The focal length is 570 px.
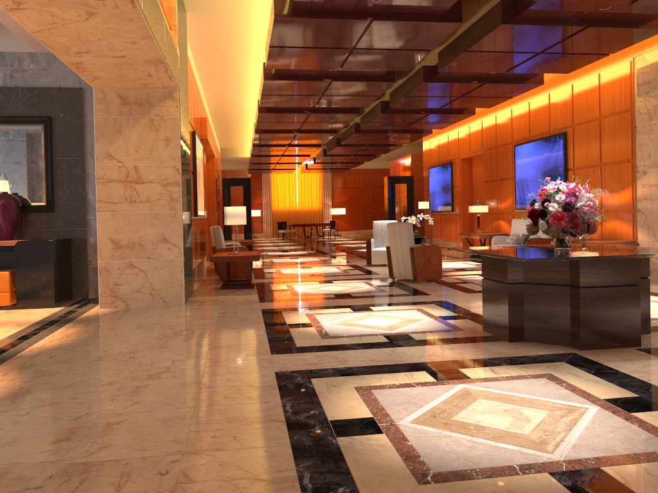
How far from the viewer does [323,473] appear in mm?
2415

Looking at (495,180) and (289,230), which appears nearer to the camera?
(495,180)

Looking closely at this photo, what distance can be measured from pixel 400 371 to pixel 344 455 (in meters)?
1.42

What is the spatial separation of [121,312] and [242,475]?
15.8 ft

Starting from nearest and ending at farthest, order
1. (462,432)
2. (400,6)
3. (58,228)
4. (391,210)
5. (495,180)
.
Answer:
(462,432)
(400,6)
(58,228)
(495,180)
(391,210)

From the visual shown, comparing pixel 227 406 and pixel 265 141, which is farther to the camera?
pixel 265 141

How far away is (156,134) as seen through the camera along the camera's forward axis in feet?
23.5

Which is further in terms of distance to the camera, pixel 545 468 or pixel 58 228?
pixel 58 228

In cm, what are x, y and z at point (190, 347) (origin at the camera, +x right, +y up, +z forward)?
(-118, -105, 484)

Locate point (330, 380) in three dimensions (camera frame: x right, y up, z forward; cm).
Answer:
(1, -104, 377)

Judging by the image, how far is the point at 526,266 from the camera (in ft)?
15.6

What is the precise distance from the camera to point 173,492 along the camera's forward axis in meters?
2.28

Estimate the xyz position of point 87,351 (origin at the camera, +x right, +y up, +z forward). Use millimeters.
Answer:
(-2024, -1072, 4776)

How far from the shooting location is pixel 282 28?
6605 millimetres

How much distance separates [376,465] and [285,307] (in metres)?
4.47

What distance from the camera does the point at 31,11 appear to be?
4.44 m

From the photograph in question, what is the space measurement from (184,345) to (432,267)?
503cm

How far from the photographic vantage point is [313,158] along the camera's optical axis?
2385 centimetres

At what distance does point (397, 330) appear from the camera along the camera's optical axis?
17.6 ft

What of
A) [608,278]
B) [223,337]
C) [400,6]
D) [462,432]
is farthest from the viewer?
[400,6]

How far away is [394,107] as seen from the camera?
11629 mm

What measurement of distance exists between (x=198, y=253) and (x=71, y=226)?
2.81 metres

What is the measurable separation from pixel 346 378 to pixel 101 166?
4712 millimetres
